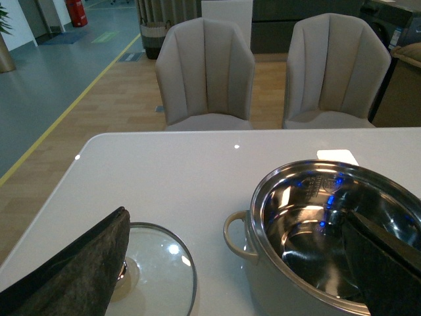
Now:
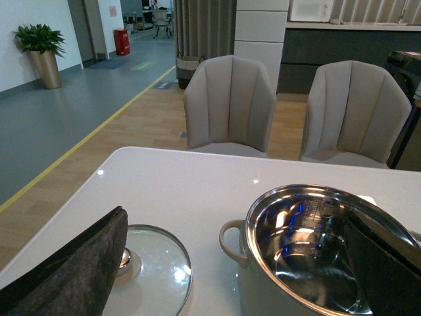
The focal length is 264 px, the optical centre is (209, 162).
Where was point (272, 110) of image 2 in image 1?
[250, 75]
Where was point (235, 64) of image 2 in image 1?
[207, 28]
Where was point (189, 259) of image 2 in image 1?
[190, 256]
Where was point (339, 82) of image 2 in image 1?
[318, 38]
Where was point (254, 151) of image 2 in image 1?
[237, 120]
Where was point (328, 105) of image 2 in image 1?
[308, 64]
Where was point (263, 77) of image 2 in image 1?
[238, 39]
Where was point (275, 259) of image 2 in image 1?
[283, 243]
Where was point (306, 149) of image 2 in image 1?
[288, 112]
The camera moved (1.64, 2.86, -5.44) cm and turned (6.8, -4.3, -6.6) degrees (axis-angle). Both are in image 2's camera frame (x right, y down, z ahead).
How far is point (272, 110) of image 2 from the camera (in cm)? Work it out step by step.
Match in image 1: (250, 75)
Lens distortion: small
With the camera's turn undone = (250, 75) rotated by (-6.8, 4.3, 6.6) degrees = (277, 114)
Parallax in x = 277 - 272 = 5 px, too small to triangulate
Depth by eye ≈ 133.6 cm
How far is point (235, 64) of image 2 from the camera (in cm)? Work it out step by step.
Match in image 1: (207, 28)
Lens distortion: small
With the camera's turn undone = (207, 28) rotated by (-6.8, 4.3, 6.6) degrees = (239, 67)
Parallax in x = 239 - 235 = 4 px, too small to triangulate
Depth by eye ≈ 134.6 cm
